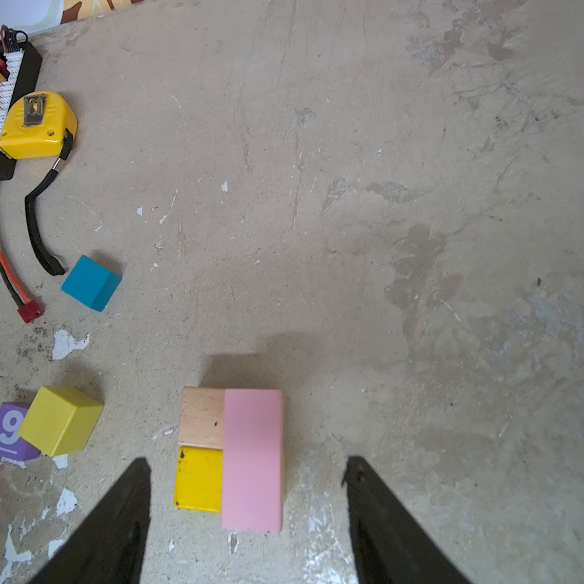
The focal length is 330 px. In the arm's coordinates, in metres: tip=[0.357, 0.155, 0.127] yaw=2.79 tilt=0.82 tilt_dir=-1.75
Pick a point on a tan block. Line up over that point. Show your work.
Tan block: at (202, 417)
Going straight down, the gripper lands at: (269, 451)
Offset right in the image ≈ -0.038 m
Offset up in the image ≈ 0.015 m
Image right, in the arm's axes = (cos(yaw), sin(yaw)) = (cos(2.79), sin(2.79)) = (-0.939, 0.344)
Image up, in the arm's axes = (-sin(yaw), cos(yaw)) = (-0.344, -0.939)
Move = offset right × image right + offset up × image up = -0.038 × (-0.939, 0.344) + 0.015 × (-0.344, -0.939) = (0.031, -0.027) m
Target = tip + move = (0.357, 0.155) + (0.031, -0.027) = (0.388, 0.128) m
Distance to move = √(0.031² + (-0.027)²) = 0.041 m
Lined up before moving (within 0.02 m)? 0.041 ≥ 0.02, so no
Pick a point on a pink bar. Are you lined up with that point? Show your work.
Pink bar: at (252, 458)
Going straight down, the gripper lands at: (269, 451)
Offset right in the image ≈ -0.009 m
Offset up in the image ≈ -0.002 m
Image right, in the arm's axes = (cos(yaw), sin(yaw)) = (cos(2.79), sin(2.79)) = (-0.939, 0.344)
Image up, in the arm's axes = (-sin(yaw), cos(yaw)) = (-0.344, -0.939)
Move = offset right × image right + offset up × image up = -0.009 × (-0.939, 0.344) + (-0.002) × (-0.344, -0.939) = (0.009, -0.001) m
Target = tip + move = (0.357, 0.155) + (0.009, -0.001) = (0.366, 0.154) m
Distance to move = √(0.009² + (-0.001)²) = 0.009 m
Lined up (within 0.02 m)? 0.009 < 0.02, so yes
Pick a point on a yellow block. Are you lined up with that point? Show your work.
Yellow block: at (199, 477)
Going straight down, the gripper lands at: (269, 451)
Offset right in the image ≈ -0.040 m
Offset up in the image ≈ -0.014 m
Image right, in the arm's axes = (cos(yaw), sin(yaw)) = (cos(2.79), sin(2.79)) = (-0.939, 0.344)
Image up, in the arm's axes = (-sin(yaw), cos(yaw)) = (-0.344, -0.939)
Move = offset right × image right + offset up × image up = -0.040 × (-0.939, 0.344) + (-0.014) × (-0.344, -0.939) = (0.042, -0.001) m
Target = tip + move = (0.357, 0.155) + (0.042, -0.001) = (0.399, 0.154) m
Distance to move = √(0.042² + (-0.001)²) = 0.042 m
Lined up (within 0.02 m)? 0.042 ≥ 0.02, so no
